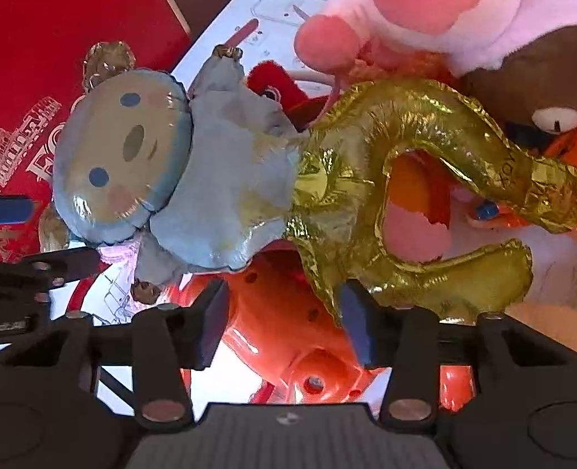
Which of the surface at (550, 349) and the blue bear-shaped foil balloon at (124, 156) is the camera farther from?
blue bear-shaped foil balloon at (124, 156)
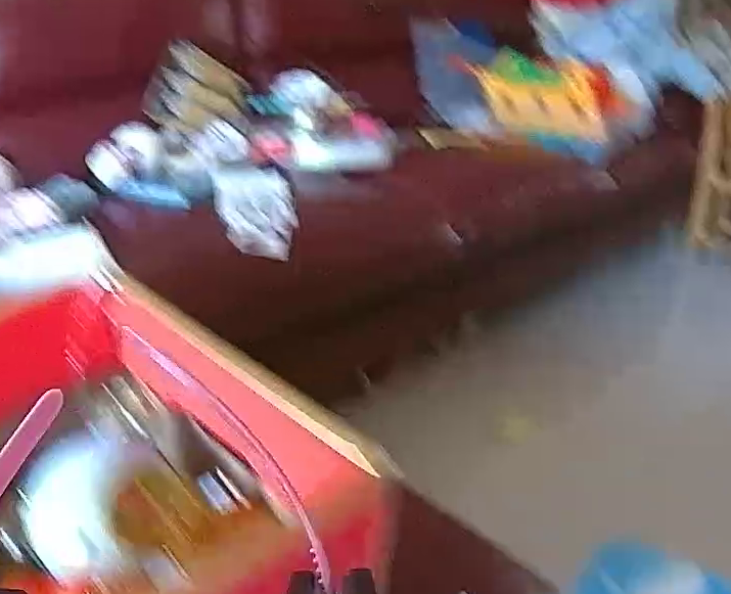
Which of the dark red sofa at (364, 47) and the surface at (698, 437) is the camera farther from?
dark red sofa at (364, 47)
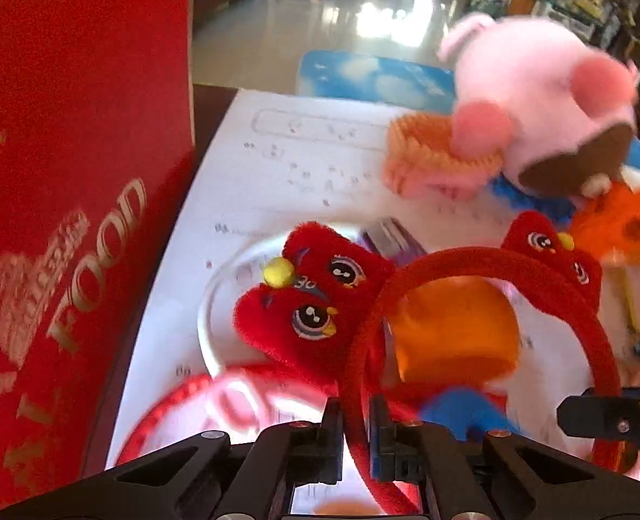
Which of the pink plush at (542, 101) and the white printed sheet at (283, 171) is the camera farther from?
white printed sheet
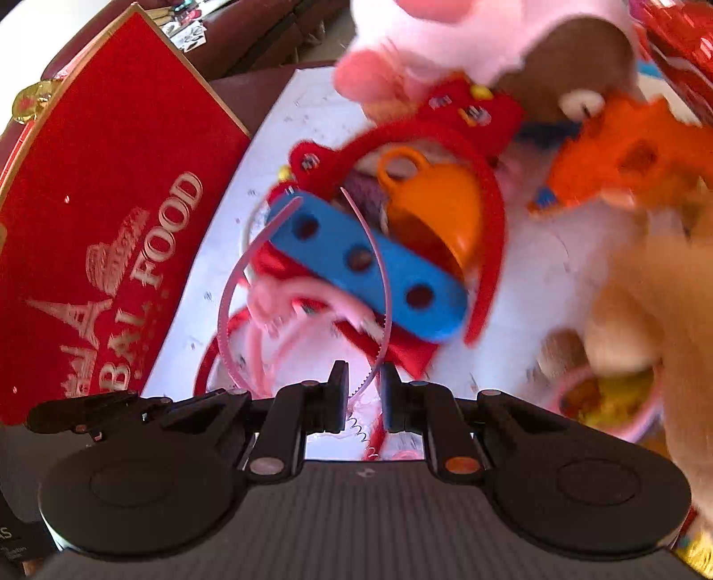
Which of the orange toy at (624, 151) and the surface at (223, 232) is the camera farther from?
surface at (223, 232)
